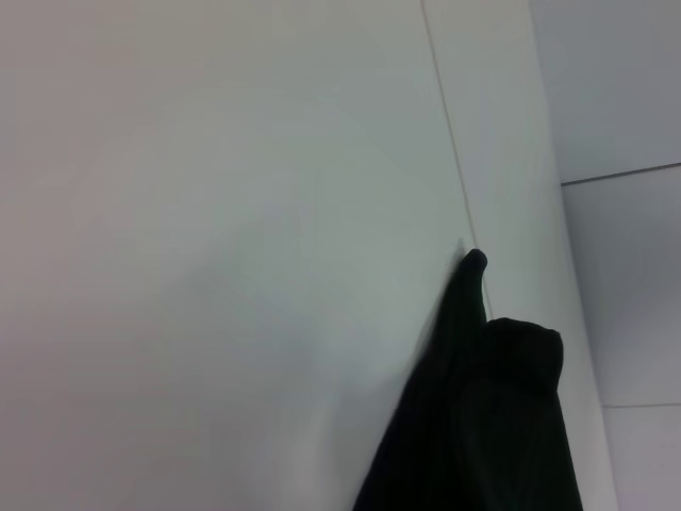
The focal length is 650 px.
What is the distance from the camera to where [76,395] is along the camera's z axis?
108 mm

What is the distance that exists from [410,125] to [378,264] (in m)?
0.093

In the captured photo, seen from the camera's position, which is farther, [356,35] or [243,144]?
[356,35]

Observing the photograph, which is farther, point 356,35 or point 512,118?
point 512,118

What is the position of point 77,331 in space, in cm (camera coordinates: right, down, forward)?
(-4.3, 1.2, 11.0)

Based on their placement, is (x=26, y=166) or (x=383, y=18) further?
(x=383, y=18)

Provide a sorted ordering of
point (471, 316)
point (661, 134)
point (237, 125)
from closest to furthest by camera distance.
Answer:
point (237, 125) → point (471, 316) → point (661, 134)

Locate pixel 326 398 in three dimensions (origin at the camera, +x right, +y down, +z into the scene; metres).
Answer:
(-0.002, 0.041, 0.192)

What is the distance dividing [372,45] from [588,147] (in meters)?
0.715

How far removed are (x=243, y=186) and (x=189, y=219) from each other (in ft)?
0.084

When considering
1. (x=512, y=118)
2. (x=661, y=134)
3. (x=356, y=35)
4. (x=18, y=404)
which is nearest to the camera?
(x=18, y=404)

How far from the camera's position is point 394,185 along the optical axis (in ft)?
0.902

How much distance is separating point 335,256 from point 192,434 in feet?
0.300

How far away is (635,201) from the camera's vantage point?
2.989 ft

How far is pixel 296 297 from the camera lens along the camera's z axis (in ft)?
0.601

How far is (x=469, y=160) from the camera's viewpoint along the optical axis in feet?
1.359

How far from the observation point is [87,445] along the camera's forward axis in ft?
0.359

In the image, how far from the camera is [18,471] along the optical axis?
3.82 inches

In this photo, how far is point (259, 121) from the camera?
6.97 inches

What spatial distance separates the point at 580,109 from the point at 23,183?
2.928 ft

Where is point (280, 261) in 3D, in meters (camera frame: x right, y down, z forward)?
(-0.015, 0.000, 0.177)

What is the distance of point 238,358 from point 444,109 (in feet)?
0.850

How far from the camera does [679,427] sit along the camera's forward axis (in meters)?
1.011
